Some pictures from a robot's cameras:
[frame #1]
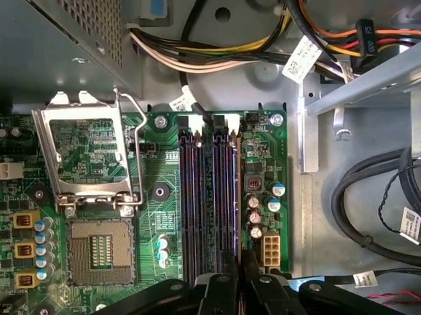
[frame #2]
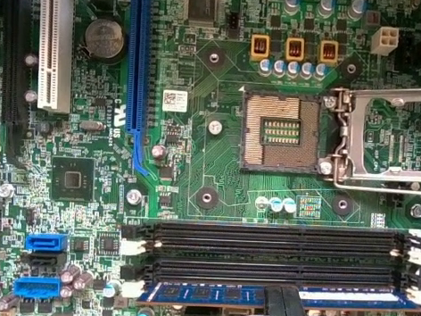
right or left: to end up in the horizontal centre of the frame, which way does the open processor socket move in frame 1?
Right.
